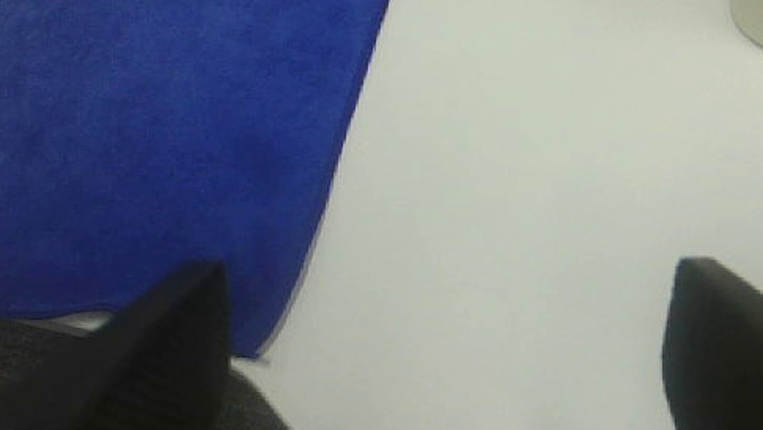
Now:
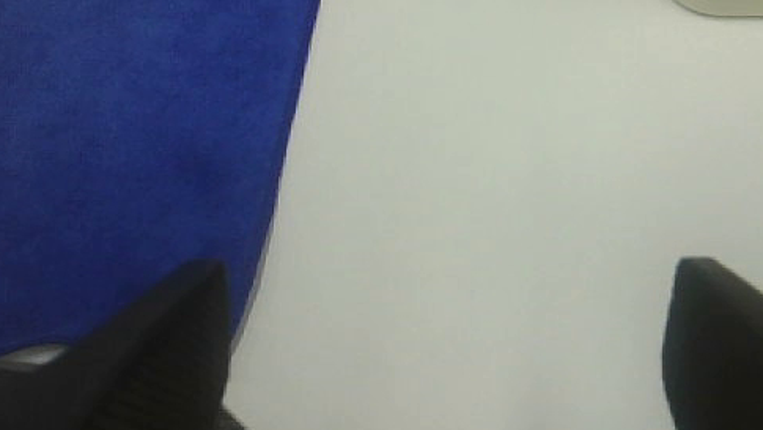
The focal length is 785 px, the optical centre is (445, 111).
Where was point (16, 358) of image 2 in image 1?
[69, 321]
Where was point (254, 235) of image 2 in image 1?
[304, 227]
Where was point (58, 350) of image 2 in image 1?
[107, 319]
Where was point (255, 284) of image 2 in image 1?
[301, 275]
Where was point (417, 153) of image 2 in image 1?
[471, 163]
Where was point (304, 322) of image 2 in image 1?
[345, 318]
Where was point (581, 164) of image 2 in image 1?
[634, 191]
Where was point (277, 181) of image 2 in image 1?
[331, 177]
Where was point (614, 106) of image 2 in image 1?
[673, 135]
